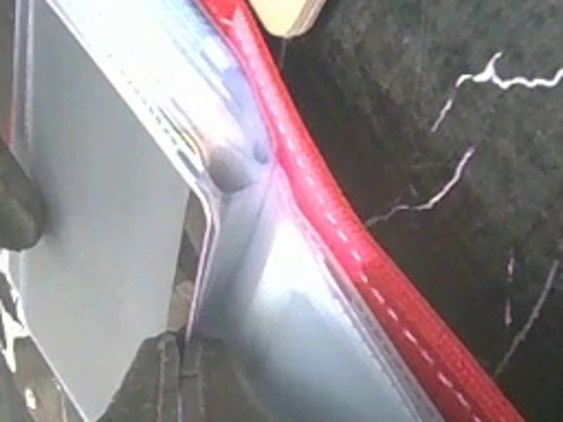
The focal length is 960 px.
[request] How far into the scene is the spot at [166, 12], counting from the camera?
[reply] Estimated at 14 cm.
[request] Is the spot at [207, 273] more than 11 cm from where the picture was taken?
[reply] yes
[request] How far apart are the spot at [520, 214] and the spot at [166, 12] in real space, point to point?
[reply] Roughly 6 cm.
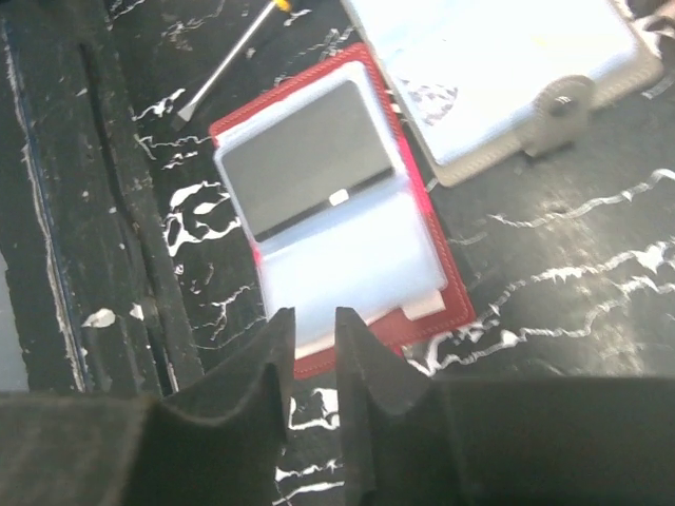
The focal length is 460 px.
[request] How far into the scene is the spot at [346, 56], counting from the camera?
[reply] Estimated at 25 cm.
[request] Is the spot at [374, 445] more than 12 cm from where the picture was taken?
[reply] no
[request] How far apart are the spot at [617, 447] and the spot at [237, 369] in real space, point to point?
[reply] Roughly 7 cm.
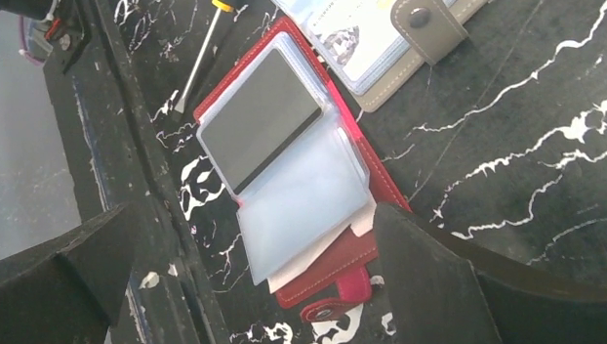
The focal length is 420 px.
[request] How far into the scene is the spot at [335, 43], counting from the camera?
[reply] Estimated at 24 cm.
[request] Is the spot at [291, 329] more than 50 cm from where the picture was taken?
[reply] no
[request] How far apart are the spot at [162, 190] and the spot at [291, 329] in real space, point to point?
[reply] Roughly 17 cm.
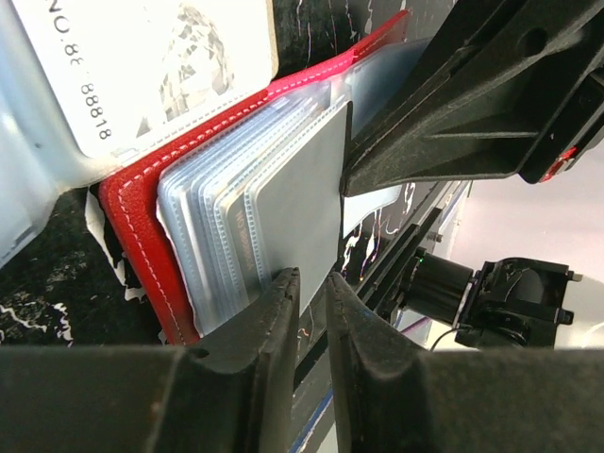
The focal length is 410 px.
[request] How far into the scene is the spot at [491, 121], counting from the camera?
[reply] Estimated at 16 cm.
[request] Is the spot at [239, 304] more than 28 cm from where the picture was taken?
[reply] no
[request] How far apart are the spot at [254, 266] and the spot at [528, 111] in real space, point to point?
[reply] Roughly 12 cm.
